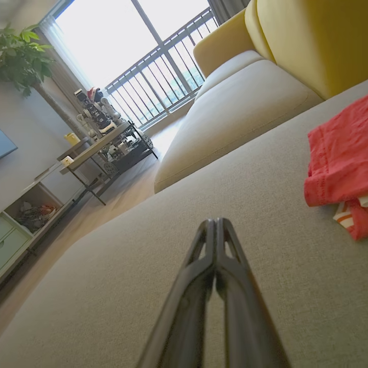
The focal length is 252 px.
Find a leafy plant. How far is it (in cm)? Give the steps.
Location: (15, 57)
Edges: (17, 32), (18, 90)
Apparent size = √((18 − 17)² + (90 − 32)²) = 58 px
Actual size ≈ 63.7 cm
Distance = focal length × actual size / apparent size = 252 × 63.7 / 58 = 276.8 cm
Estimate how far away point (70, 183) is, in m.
2.794
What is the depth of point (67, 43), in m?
3.593
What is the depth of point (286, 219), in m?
0.262
